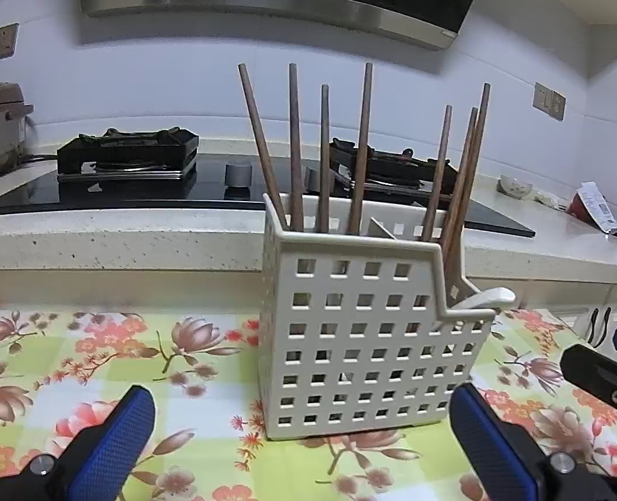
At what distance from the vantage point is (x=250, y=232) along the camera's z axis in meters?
0.316

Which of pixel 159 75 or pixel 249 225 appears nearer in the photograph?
pixel 249 225

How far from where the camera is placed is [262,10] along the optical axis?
709 mm

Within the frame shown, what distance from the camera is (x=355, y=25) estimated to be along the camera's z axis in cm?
76.6

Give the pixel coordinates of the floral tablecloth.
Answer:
(199, 493)

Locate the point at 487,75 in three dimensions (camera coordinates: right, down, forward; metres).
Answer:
(0.548, -0.553, 0.913)

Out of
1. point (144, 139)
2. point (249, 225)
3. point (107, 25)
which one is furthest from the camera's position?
point (107, 25)

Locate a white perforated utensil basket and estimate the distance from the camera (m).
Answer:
[362, 347], 0.196 m

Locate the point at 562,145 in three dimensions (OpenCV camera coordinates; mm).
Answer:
(945, -424, 1058)

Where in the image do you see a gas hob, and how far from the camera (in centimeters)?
(128, 161), 47.2 centimeters

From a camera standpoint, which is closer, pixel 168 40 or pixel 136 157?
pixel 136 157

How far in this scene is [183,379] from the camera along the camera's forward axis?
263mm

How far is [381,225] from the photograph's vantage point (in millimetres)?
236

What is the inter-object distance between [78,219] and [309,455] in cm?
30.3

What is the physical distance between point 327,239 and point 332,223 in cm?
8.3

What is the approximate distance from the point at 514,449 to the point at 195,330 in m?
0.306

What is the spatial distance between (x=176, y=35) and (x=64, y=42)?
308 mm

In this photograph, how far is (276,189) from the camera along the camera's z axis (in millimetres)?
228

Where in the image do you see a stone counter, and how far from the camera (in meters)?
(70, 237), 0.277 meters

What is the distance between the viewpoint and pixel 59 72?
67.1 cm

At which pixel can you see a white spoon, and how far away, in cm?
(487, 298), 20.7 cm

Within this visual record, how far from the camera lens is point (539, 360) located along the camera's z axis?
34.3 cm
